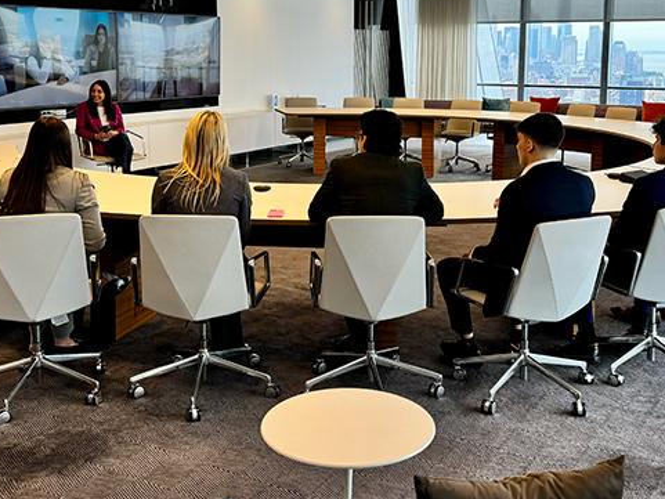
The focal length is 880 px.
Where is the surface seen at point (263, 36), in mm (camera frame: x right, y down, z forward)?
(-1000, -3080, 12629)

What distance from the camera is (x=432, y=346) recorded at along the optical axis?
16.0 feet

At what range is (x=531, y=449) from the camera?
364 centimetres

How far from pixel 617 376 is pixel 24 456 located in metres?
2.71

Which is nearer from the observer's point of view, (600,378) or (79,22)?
(600,378)

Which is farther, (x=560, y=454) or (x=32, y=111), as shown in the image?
(x=32, y=111)

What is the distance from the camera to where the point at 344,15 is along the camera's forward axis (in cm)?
1447

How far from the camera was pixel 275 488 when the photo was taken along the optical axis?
3332mm

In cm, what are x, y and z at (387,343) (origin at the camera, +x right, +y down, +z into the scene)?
(29, 50, 473)

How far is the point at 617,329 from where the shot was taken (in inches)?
201

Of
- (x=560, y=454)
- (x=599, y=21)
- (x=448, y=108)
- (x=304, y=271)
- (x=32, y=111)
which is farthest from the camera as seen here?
(x=599, y=21)

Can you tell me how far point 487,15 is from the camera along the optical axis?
16005 mm

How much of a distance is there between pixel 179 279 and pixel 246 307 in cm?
33

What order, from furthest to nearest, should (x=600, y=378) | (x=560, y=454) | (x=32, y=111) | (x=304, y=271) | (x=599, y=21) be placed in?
1. (x=599, y=21)
2. (x=32, y=111)
3. (x=304, y=271)
4. (x=600, y=378)
5. (x=560, y=454)

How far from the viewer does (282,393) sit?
4219mm

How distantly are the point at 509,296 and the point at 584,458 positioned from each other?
74 centimetres

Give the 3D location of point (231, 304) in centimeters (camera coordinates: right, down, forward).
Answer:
(-44, 24, 393)

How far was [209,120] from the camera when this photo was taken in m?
4.05

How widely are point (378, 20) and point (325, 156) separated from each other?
15.2 ft

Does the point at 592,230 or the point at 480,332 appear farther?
the point at 480,332

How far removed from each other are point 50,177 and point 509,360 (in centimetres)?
234

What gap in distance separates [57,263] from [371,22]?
12.5m

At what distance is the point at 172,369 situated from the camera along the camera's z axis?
13.9 ft
